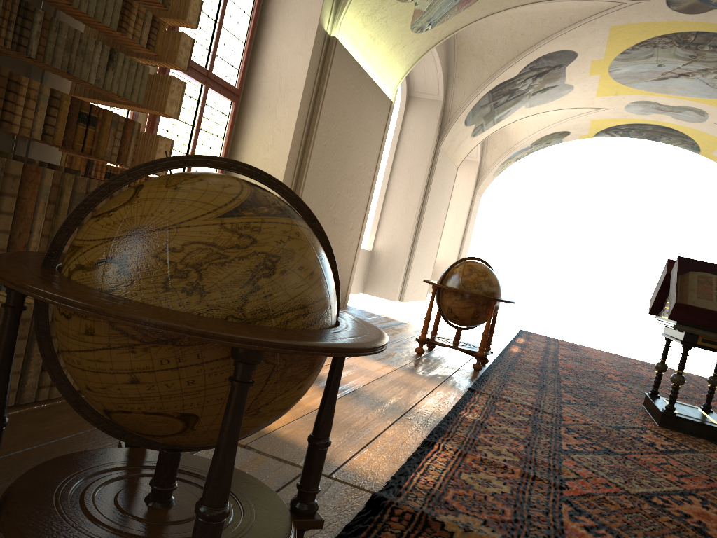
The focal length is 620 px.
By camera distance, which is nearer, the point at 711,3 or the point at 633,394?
the point at 633,394

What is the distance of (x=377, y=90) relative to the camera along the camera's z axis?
10.7 metres

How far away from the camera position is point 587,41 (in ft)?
47.6

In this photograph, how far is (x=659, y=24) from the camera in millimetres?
13567

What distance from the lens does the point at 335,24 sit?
8.64m

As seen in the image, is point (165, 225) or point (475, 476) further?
point (475, 476)

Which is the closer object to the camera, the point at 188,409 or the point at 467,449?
the point at 188,409

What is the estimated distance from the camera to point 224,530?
6.80 feet

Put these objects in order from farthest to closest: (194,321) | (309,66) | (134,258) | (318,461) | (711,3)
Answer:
1. (711,3)
2. (309,66)
3. (318,461)
4. (134,258)
5. (194,321)

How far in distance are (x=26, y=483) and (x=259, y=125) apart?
7058mm

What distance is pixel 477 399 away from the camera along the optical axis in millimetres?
6150

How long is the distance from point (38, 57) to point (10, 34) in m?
0.19

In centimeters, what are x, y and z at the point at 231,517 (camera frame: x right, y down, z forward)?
(-44, 82, 216)

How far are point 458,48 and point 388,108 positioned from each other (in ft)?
14.4

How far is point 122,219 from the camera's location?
1.77 m

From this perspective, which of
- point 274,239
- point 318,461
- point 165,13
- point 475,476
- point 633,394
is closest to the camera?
point 274,239

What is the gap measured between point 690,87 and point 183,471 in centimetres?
1863

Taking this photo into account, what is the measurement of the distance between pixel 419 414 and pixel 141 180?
349cm

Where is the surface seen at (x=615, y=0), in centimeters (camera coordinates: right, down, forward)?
(518, -566, 1250)

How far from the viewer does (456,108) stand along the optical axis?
15.8 meters

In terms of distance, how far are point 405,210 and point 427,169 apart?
1.18m

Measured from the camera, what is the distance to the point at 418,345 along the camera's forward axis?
30.0ft

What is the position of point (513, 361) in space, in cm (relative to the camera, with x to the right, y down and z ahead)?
(242, 124, 970)
